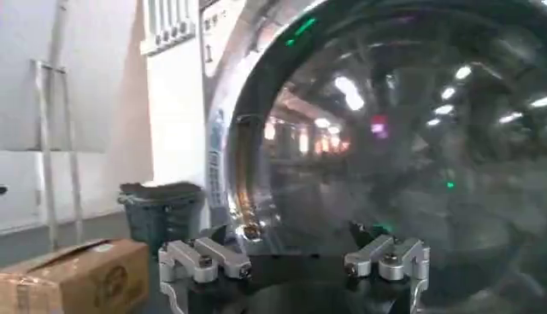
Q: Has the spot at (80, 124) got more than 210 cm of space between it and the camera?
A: nope
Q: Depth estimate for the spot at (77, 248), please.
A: about 110.6 cm
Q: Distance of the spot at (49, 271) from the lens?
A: about 90.4 cm
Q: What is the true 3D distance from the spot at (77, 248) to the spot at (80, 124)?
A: about 56.0 cm
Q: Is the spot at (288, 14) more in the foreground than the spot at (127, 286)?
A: yep
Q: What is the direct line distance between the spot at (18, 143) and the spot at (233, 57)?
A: about 114.3 cm
